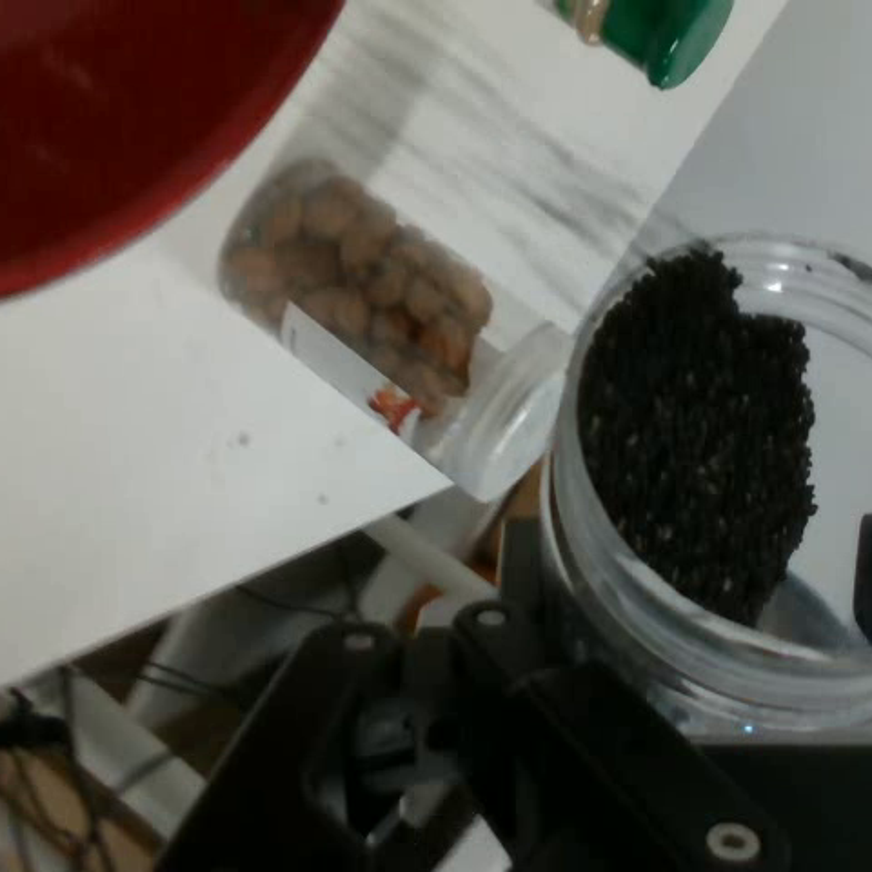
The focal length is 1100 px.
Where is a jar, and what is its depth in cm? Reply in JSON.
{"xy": [362, 295], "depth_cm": 36.2}
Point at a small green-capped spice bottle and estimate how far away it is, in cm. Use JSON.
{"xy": [665, 37], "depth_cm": 30.6}
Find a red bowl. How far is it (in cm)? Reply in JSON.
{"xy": [97, 109], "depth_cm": 22.8}
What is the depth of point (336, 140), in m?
0.391
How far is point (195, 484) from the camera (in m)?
0.466
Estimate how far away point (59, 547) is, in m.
0.407
